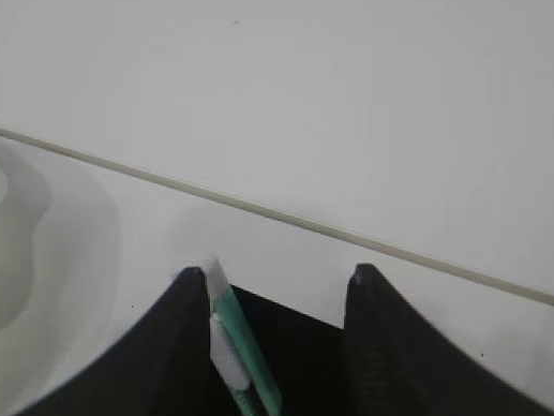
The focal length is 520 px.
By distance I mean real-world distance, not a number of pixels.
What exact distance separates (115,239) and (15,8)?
0.923 ft

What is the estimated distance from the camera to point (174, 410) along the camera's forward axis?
8.5cm

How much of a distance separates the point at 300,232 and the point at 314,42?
178mm

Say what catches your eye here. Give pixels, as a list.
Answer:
- green knife (255,365)

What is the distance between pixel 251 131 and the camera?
13.52 inches

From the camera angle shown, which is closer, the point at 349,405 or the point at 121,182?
the point at 349,405

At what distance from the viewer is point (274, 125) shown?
13.58 inches

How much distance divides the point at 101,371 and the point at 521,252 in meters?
0.25

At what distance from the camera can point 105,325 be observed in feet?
0.88

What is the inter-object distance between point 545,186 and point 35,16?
0.41 meters

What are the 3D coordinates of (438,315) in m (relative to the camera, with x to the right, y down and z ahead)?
(0.078, 0.052, 0.259)

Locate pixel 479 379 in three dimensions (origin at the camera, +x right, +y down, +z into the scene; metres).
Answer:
(0.029, 0.024, 0.076)

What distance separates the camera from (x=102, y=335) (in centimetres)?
26.4

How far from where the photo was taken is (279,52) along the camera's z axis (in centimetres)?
39.4

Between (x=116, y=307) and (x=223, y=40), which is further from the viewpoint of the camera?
(x=223, y=40)

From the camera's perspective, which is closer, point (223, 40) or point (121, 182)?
point (121, 182)

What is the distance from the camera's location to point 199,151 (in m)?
0.34

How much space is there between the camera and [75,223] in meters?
0.31
